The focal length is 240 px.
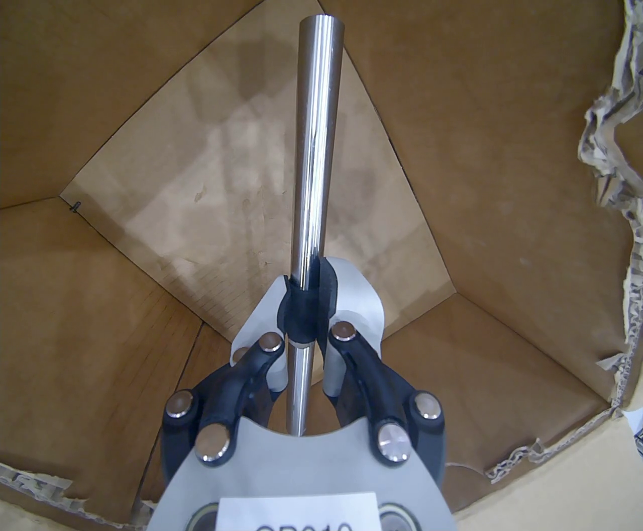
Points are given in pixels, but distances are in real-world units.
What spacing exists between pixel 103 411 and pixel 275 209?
16.0 cm

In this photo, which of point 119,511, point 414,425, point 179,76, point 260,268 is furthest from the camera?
point 260,268

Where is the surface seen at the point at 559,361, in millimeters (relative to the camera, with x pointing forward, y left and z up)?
(164, -179, -71)

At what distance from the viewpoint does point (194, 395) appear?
0.235 feet

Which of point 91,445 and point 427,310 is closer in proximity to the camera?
point 91,445

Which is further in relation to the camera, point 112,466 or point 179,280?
point 179,280

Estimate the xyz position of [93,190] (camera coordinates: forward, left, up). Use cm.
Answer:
(17.0, 16.2, 5.3)

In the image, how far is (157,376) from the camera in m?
0.152

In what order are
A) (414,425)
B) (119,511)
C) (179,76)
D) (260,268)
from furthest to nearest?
(260,268)
(179,76)
(119,511)
(414,425)

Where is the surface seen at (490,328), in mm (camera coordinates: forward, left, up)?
(219, -163, -61)

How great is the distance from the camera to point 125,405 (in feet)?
0.409

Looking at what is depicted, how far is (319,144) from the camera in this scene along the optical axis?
9.2cm

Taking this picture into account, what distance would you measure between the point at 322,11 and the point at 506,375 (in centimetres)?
29.7

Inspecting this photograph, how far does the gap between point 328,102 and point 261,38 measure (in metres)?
0.115

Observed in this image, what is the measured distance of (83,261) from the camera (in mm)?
153

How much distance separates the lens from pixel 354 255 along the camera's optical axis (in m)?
0.227

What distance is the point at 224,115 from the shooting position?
16.7cm

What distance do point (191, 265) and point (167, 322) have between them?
48 millimetres

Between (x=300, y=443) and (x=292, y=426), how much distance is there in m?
0.107

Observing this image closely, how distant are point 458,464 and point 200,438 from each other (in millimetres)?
192

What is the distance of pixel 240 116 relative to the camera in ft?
0.553

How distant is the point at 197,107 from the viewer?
16.3 cm
